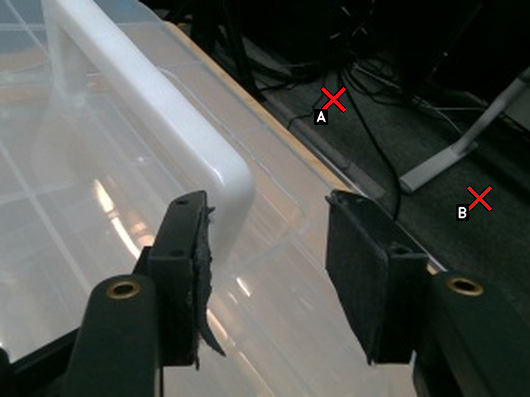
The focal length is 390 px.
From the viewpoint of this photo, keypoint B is 5 feet away.
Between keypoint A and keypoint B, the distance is 2 feet.
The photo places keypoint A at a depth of 5 feet.
